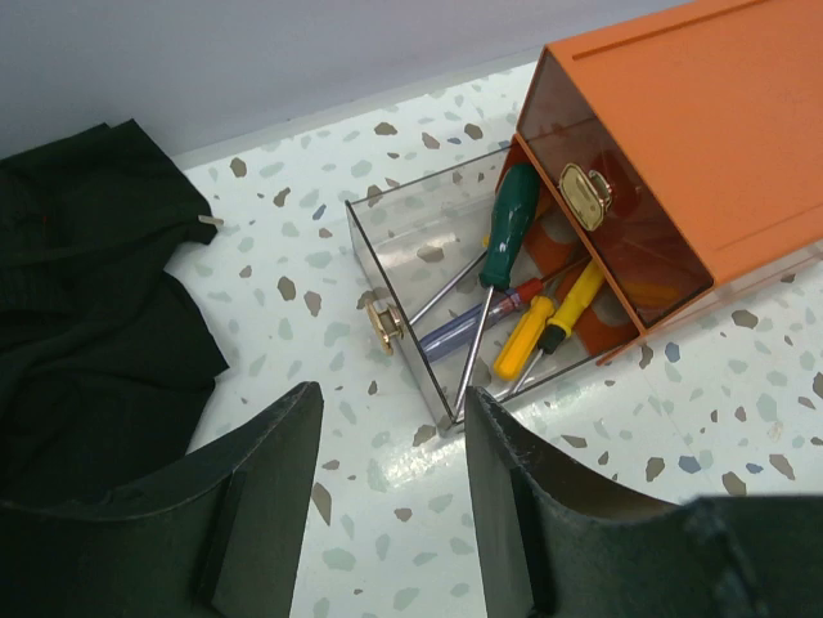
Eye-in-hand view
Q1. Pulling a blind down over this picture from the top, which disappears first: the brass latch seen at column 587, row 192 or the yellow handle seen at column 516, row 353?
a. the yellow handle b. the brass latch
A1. b

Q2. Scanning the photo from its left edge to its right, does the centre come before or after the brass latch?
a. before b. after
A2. a

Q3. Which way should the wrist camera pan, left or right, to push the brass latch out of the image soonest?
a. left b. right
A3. a

